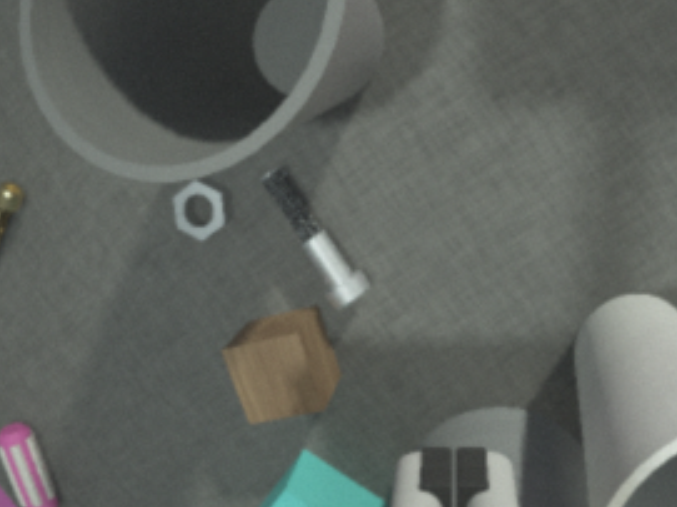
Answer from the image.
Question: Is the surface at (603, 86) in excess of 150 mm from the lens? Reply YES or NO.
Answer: YES.

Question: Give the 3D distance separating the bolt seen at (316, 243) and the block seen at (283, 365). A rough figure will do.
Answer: 43 mm.

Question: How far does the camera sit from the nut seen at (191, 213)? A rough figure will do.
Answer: 240 mm.

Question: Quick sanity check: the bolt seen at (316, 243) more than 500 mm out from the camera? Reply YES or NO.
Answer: NO.

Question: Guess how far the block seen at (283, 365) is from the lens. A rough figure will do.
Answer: 219 mm.

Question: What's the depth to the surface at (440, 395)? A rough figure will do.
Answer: 241 mm.

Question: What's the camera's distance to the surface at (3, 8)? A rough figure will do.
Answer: 242 mm.

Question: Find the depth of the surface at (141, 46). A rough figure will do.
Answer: 156 mm.

